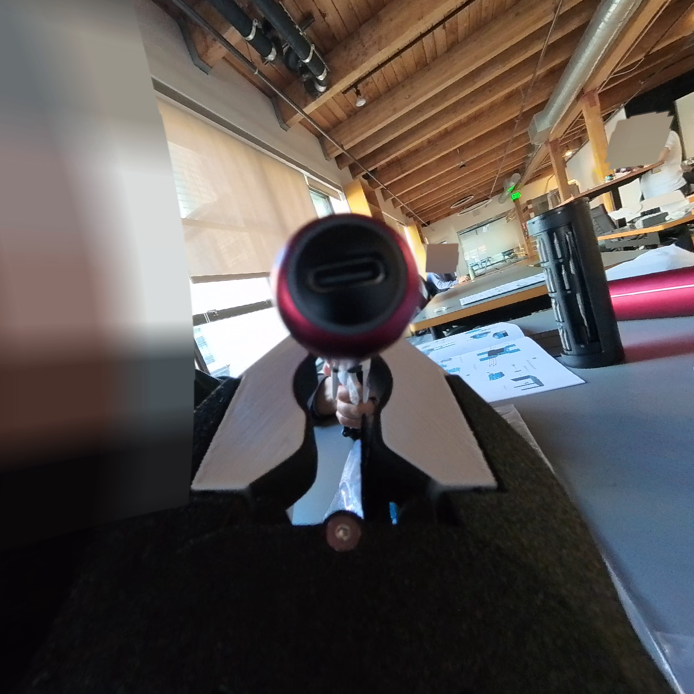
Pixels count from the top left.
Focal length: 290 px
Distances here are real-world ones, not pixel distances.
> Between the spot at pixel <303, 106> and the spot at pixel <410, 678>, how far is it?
approximately 4.31 m
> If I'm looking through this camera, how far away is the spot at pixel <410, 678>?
approximately 0.04 m
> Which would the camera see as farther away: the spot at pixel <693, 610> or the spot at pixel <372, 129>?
the spot at pixel <372, 129>
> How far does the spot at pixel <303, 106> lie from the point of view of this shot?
approximately 3.30 m
